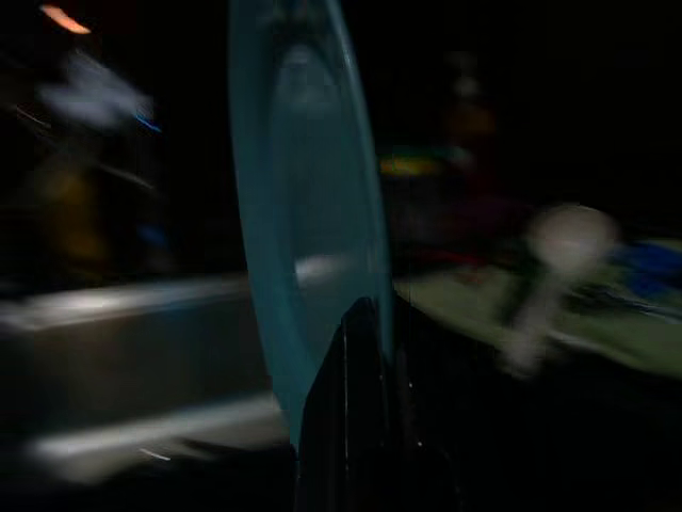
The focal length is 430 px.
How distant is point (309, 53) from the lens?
5.65 inches

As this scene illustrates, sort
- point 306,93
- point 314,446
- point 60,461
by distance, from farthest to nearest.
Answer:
point 60,461 → point 306,93 → point 314,446

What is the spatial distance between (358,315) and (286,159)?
4.43 inches

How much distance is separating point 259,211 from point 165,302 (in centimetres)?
38.1

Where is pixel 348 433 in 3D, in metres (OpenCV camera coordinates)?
(0.001, 0.029, 0.069)

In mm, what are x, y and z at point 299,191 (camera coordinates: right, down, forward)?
(-17, -25, 181)

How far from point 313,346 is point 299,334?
1.6cm

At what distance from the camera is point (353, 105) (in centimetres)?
7.8

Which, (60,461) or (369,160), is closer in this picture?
(369,160)

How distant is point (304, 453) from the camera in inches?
2.79

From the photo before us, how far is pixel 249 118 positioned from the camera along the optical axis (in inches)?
7.76

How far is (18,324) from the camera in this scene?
503mm

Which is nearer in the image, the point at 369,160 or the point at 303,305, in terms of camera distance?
the point at 369,160

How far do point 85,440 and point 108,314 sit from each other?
16.8cm

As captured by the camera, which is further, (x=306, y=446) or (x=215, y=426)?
(x=215, y=426)

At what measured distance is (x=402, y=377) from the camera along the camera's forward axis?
74mm

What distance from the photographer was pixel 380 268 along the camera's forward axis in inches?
3.19

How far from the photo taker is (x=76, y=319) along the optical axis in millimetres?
524

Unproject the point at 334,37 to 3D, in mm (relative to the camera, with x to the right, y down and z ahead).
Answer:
(-1, -39, 80)

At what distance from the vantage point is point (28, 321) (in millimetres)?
507

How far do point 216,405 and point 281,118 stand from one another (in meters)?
0.500

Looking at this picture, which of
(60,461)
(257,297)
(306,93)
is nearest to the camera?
(306,93)

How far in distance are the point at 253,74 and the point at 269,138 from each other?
0.029 metres
